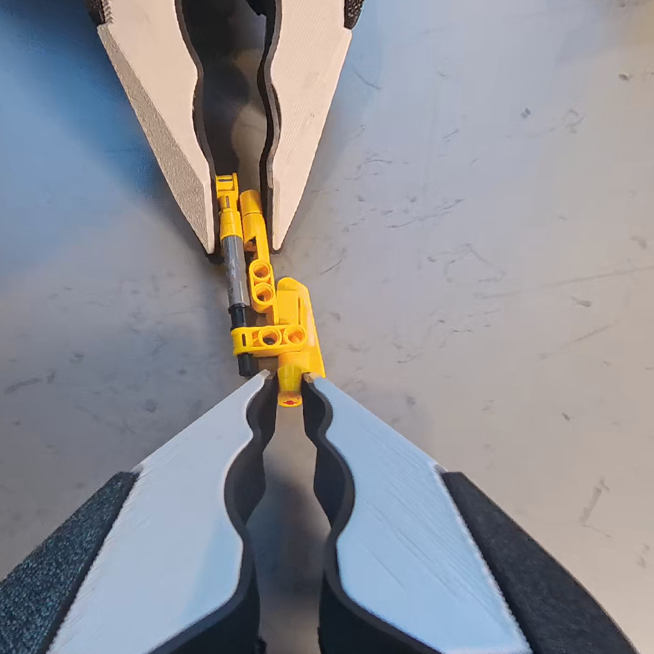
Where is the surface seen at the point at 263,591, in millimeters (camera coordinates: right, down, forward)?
(-19, 78, 129)

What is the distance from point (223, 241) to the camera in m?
0.165

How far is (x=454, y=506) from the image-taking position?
0.276 ft

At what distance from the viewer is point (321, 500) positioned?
10.6 cm

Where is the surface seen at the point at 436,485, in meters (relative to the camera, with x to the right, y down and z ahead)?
(0.020, 0.031, 0.089)

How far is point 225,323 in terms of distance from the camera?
0.548ft

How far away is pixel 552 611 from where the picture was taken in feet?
0.212

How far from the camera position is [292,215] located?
173 mm

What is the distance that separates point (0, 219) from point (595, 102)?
23.8 centimetres

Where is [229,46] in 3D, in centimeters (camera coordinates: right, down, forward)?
(-4.1, -10.9, 22.3)

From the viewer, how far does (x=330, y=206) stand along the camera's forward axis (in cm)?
19.4

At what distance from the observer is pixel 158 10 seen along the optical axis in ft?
0.475

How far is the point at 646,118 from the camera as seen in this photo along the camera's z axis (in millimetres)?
233
